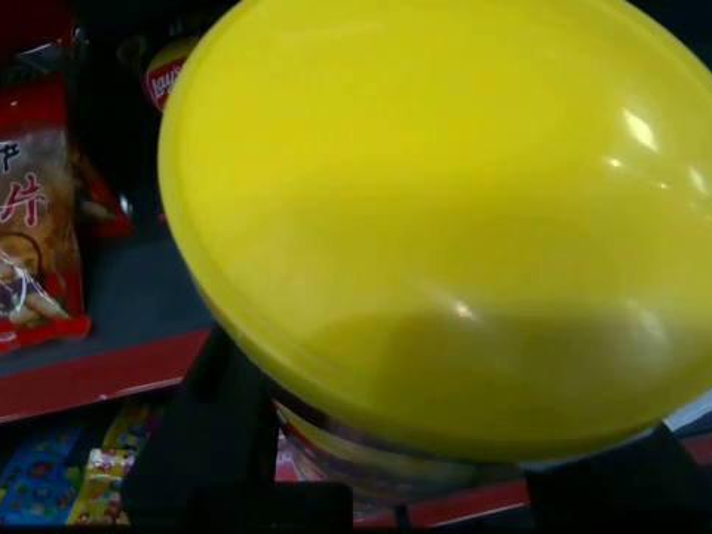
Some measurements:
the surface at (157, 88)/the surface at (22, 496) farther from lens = surface at (22, 496)
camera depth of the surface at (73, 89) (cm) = 51
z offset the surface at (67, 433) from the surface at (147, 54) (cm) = 31
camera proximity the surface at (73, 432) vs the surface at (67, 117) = surface at (67, 117)
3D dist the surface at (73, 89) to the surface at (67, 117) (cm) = 5
